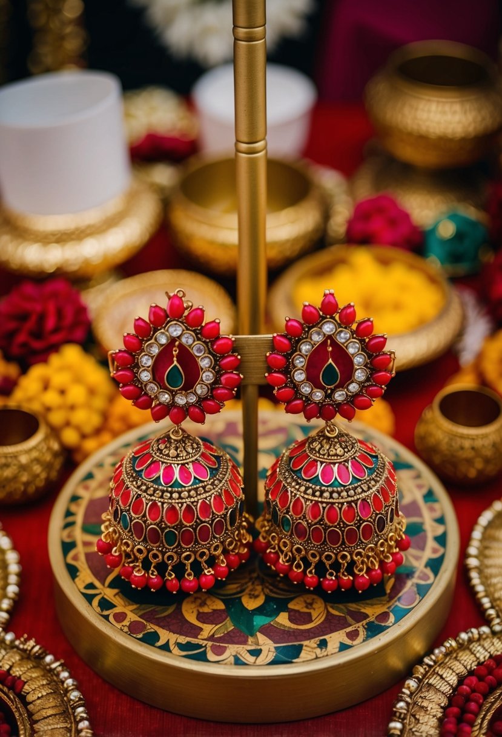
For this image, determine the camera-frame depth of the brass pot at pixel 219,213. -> 56.1 cm
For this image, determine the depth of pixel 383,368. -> 38.1 cm
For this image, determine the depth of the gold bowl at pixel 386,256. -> 55.5 cm
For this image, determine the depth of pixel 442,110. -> 60.0 cm
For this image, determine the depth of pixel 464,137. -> 60.2 cm
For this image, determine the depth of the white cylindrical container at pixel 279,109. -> 67.1 cm
